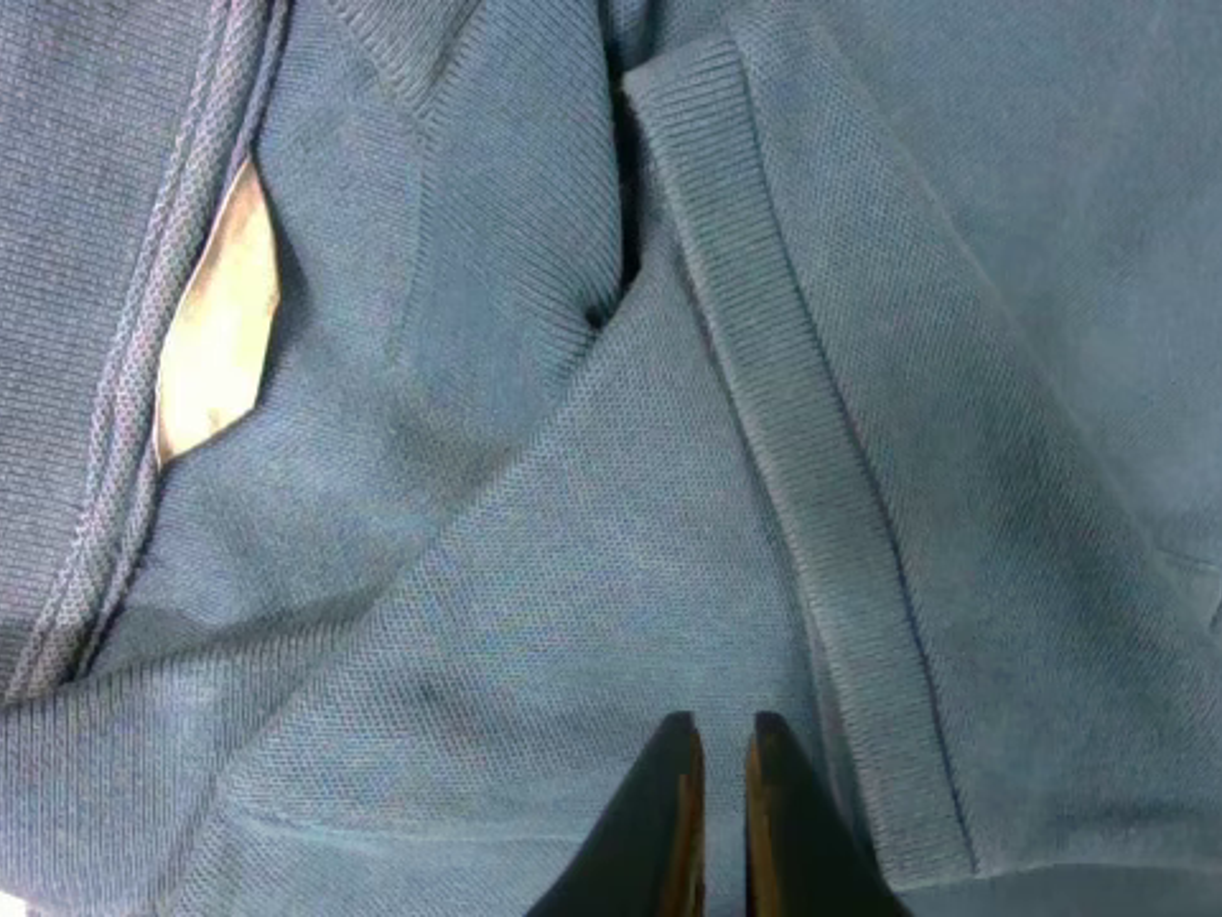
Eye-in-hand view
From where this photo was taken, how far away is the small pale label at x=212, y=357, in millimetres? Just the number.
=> 133
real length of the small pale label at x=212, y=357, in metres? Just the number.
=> 0.05
